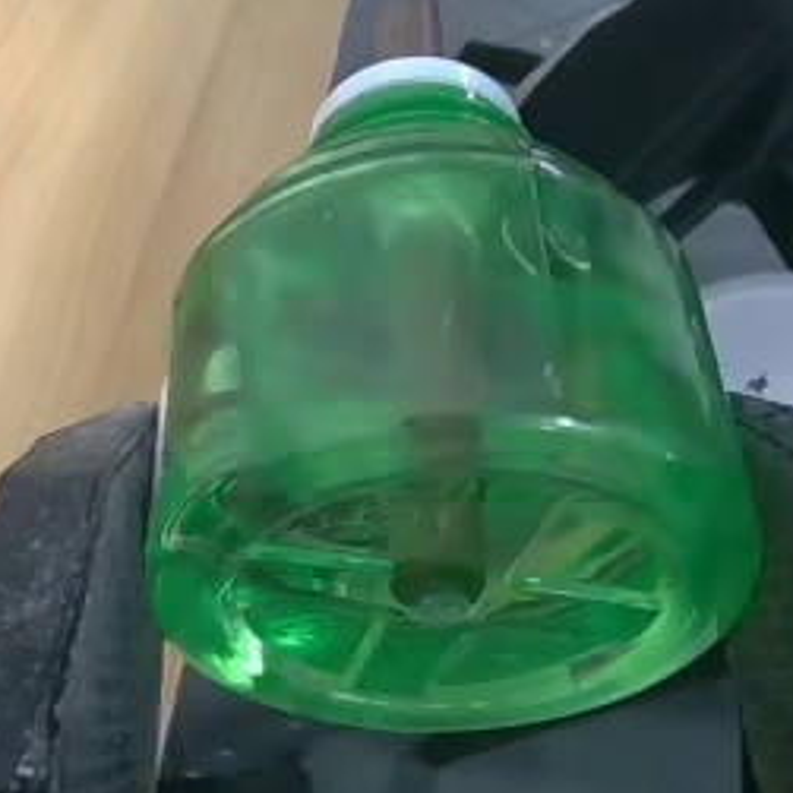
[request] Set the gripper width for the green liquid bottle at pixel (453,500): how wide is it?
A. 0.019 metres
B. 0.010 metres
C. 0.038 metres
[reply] C. 0.038 metres
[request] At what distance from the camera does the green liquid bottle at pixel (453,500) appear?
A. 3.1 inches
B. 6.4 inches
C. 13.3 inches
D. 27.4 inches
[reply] A. 3.1 inches
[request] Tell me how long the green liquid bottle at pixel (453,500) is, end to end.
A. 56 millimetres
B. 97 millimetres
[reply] A. 56 millimetres
